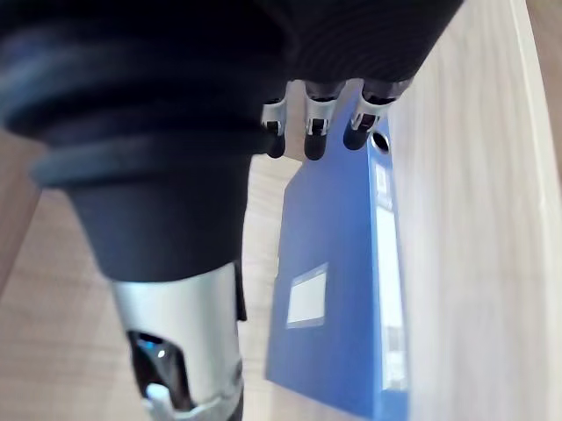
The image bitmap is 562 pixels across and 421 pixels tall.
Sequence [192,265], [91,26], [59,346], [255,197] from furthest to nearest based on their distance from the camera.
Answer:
1. [255,197]
2. [59,346]
3. [192,265]
4. [91,26]

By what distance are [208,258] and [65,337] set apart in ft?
1.298

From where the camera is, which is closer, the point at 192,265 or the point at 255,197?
the point at 192,265

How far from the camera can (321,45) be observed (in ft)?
0.220

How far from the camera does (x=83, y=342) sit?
33.9 cm

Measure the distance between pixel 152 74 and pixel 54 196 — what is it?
0.428m

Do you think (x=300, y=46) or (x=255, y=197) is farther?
(x=255, y=197)

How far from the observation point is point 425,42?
2.79 inches

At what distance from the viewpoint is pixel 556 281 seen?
129 mm

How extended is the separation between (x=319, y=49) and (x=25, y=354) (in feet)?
1.497

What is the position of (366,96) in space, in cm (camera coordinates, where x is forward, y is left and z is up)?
(12.0, -4.2, 5.7)

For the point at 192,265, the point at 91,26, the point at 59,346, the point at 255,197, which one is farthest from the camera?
the point at 255,197

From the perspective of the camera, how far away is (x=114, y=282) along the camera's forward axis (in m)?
0.063

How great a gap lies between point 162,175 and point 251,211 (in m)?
0.409

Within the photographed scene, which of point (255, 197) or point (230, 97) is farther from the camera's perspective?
point (255, 197)

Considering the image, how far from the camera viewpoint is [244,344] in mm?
390

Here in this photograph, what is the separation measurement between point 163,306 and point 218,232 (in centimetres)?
2.1

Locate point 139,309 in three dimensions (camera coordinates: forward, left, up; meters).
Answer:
(0.062, 0.032, -0.021)

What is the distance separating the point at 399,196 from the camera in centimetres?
23.0

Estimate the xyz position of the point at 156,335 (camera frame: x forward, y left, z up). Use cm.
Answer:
(6.3, 2.8, -2.7)

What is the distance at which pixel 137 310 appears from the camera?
62 millimetres

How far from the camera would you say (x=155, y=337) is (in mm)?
63

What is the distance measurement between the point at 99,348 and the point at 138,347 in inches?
14.30
